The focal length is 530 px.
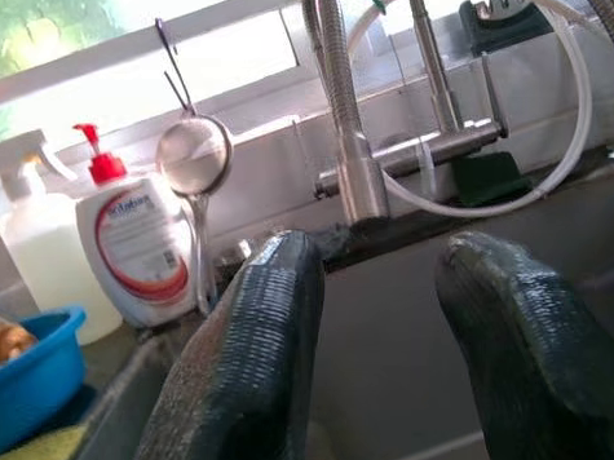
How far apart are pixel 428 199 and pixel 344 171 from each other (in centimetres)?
20.1

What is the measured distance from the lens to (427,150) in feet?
1.42

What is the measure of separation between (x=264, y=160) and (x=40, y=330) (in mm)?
244

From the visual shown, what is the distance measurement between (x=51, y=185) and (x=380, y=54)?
330 mm

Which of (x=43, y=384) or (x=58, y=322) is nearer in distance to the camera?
(x=43, y=384)

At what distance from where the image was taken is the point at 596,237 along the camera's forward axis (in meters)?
0.47

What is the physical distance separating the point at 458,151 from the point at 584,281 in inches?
6.94

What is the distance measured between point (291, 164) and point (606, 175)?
29.9 centimetres

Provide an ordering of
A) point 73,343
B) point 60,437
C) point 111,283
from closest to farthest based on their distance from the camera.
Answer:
point 60,437 < point 73,343 < point 111,283

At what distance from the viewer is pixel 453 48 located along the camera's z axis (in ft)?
1.77

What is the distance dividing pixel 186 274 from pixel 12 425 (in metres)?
0.18

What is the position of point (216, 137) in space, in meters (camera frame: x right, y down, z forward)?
(-0.084, -0.087, 0.491)

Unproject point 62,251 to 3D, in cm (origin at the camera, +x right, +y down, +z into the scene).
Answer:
(-22.1, 1.9, 48.7)

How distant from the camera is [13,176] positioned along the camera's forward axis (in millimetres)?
492

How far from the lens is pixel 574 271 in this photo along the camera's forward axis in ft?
1.55

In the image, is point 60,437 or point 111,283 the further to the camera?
point 111,283

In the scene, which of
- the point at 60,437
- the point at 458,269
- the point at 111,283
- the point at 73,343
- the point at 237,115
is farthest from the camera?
the point at 237,115

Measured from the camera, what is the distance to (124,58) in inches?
20.28

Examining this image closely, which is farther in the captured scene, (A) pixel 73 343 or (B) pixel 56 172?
(B) pixel 56 172

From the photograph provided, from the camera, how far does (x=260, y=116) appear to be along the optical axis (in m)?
0.58

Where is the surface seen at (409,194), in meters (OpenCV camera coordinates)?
(0.090, -0.031, 0.448)

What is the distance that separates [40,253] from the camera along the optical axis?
49.1cm

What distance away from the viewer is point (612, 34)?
0.33 metres
